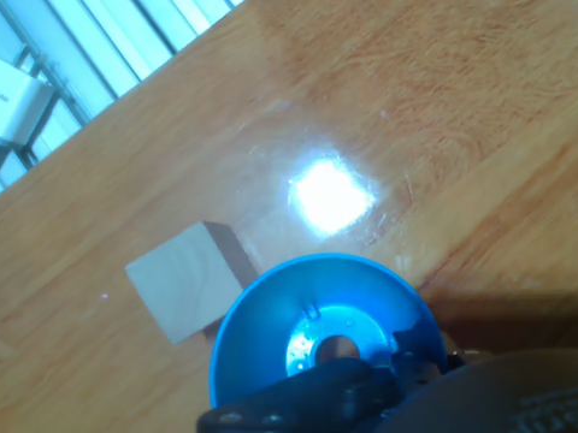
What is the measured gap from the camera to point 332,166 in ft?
1.073

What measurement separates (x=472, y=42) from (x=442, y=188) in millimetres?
88

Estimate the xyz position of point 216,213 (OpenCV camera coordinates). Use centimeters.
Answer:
(-4.4, -0.2, 33.7)

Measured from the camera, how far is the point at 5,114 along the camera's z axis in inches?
13.30

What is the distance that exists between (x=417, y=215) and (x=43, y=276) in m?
0.233

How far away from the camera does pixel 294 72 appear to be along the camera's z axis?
0.333m

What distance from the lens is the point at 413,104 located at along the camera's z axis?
1.054ft

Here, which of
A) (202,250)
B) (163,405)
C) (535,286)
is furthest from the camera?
(163,405)

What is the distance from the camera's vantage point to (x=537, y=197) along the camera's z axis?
1.010 feet

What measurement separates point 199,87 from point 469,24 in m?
0.167

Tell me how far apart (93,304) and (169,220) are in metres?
0.070

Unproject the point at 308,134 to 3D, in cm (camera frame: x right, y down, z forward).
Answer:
(1.2, -5.0, 33.0)

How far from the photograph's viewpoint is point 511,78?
31.3 centimetres

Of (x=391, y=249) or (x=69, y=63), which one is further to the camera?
(x=69, y=63)

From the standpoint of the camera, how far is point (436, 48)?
0.321 meters

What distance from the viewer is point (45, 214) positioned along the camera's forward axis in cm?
35.3

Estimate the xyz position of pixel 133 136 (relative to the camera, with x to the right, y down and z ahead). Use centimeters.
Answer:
(-9.6, -5.0, 34.7)

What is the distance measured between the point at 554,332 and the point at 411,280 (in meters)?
0.086

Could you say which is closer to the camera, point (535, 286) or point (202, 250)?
point (202, 250)

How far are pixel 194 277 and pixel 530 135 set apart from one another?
0.678ft

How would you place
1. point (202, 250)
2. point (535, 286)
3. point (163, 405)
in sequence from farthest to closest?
point (163, 405), point (535, 286), point (202, 250)

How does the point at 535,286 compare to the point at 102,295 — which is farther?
the point at 102,295

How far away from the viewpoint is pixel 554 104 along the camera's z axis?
1.012 ft
